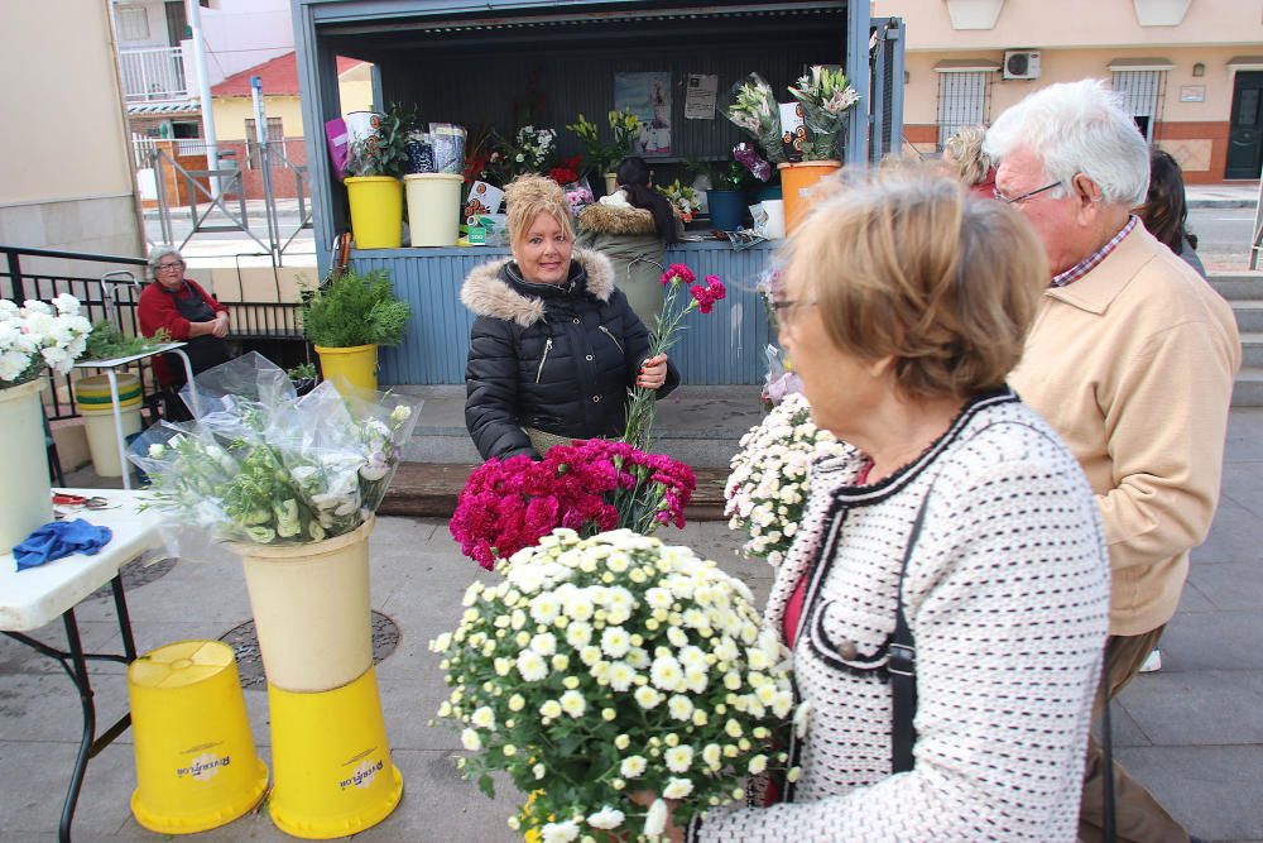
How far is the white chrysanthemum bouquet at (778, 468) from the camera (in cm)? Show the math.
Opposite edges: (806, 400), (732, 530)
Real size parallel to the image plane ≈ 34.6 cm
Size in the image = √((806 - 732)² + (530 - 400)²) = 150 px
Focal length ≈ 920 px
Depth = focal length × real size / size in the image = 920 × 34.6 / 150 = 212.2 cm
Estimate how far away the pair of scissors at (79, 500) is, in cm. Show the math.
Opposite edges: (51, 497), (107, 504)
Real size parallel to the image plane ≈ 17.6 cm
Size in the image = √((107 - 51)² + (504 - 497)²) = 56 px
Depth = focal length × real size / size in the image = 920 × 17.6 / 56 = 289.1 cm
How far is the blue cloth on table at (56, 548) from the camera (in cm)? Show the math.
Opposite edges: (12, 553), (111, 530)
Real size parallel to the image plane ≈ 27.3 cm
Size in the image = √((111 - 12)² + (553 - 530)²) = 102 px
Depth = focal length × real size / size in the image = 920 × 27.3 / 102 = 246.2 cm
